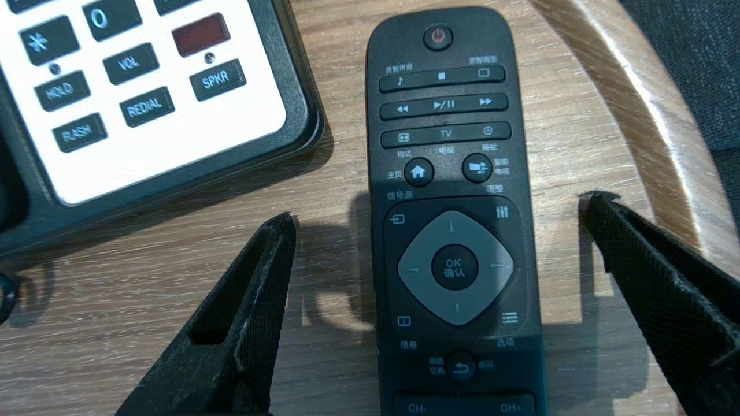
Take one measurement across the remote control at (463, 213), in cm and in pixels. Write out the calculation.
True span ~ 4.6 cm
Edge pixels: (372, 219), (531, 209)
Span in the image = sqrt((531 - 372)**2 + (219 - 209)**2) = 159 px
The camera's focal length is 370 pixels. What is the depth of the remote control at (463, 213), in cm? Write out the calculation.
Depth = focal length * true span / span in the image = 370 * 4.6 / 159 = 10.7 cm
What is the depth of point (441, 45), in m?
0.113
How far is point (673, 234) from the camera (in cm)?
11.8
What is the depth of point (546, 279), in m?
0.124
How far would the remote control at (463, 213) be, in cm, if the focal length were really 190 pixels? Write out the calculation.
Depth = focal length * true span / span in the image = 190 * 4.6 / 159 = 5.5 cm
